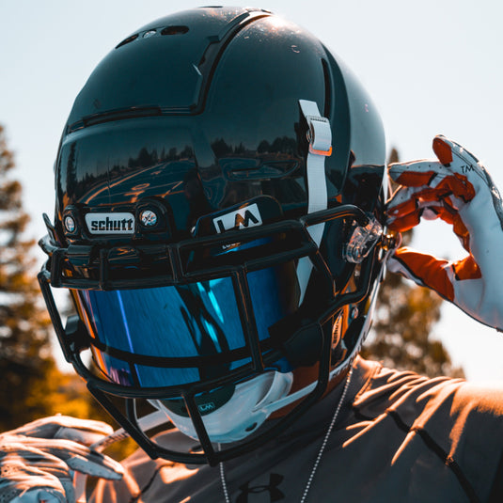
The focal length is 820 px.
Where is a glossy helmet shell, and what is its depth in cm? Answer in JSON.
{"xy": [208, 147], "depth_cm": 58.2}
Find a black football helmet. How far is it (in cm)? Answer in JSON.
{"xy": [215, 226], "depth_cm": 58.1}
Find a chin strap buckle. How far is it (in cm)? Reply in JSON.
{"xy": [319, 135], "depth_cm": 60.6}
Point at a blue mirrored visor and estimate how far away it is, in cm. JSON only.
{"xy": [183, 327], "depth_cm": 59.2}
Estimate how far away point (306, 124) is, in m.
0.61
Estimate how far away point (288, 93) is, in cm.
60.8
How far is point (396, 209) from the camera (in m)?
0.68
